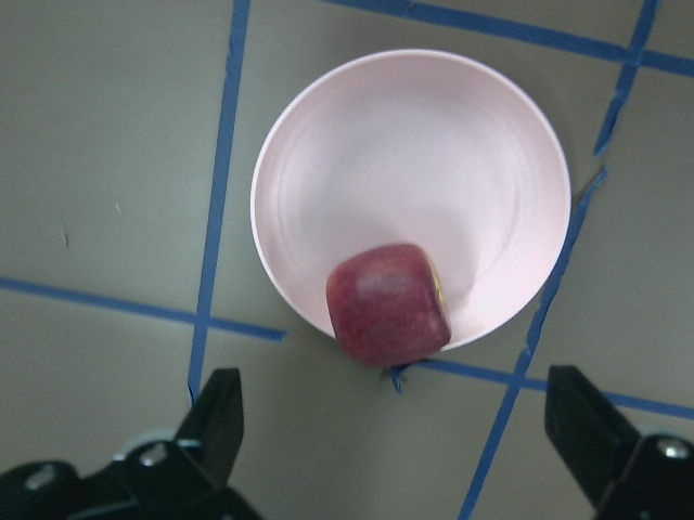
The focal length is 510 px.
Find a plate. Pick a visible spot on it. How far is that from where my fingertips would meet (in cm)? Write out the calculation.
Where the fingertips would meet: pixel (392, 381), depth ≈ 15.9 cm
Plate: pixel (418, 146), depth ≈ 32.8 cm
Ahead = object depth − fingertip depth = 32.8 − 15.9 = 16.9 cm
Right of the fingertips ≈ 2.9 cm
Down from the fingertips ≈ -11.1 cm
Straight-line distance = √(ahead² + right² + down²) = √(16.9² + 2.9² + (-11.1)²) = 20.4 cm
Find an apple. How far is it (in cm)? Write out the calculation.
Position in the image: (386, 303)
Edge pixels: (372, 250), (401, 364)
Apparent size = √((401 − 372)² + (364 − 250)²) = 118 px
Real size ≈ 7.2 cm
Depth = focal length × real size / apparent size = 510 × 7.2 / 118 = 31.1 cm
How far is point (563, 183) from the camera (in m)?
0.310
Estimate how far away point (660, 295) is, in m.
0.360
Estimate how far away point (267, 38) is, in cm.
31.4
